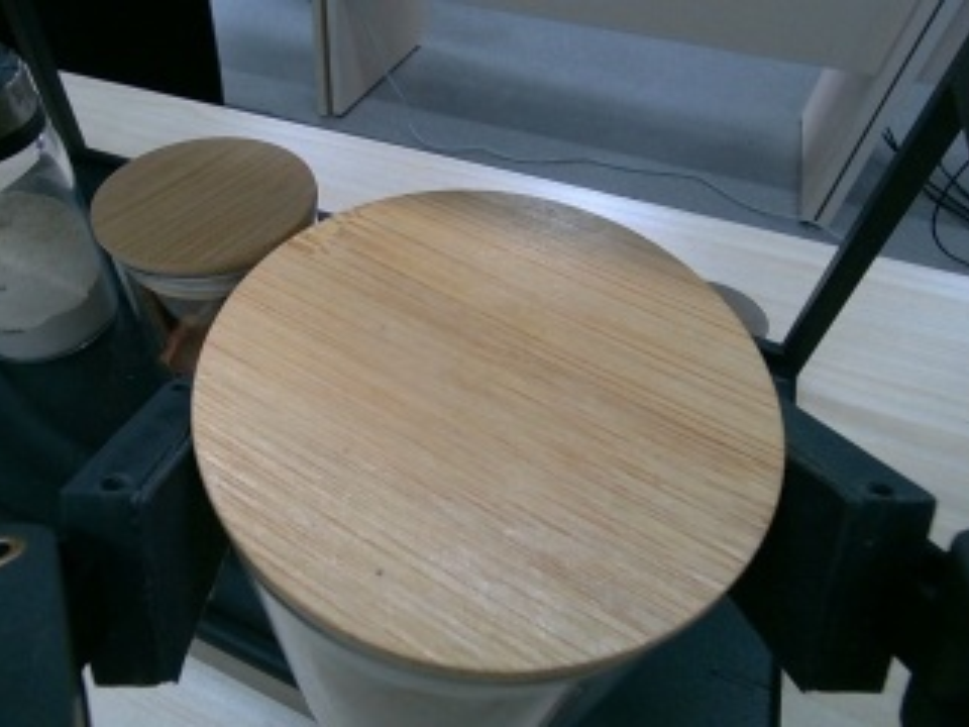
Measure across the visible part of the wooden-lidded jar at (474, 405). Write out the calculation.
Physical size ≈ 5.7 cm
Opposite edges: (376, 201), (608, 681)
Size in pixels = √((608 − 376)² + (681 − 201)²) = 533 px
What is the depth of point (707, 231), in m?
0.360
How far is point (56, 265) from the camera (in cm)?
24.6
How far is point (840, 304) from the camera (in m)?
0.244
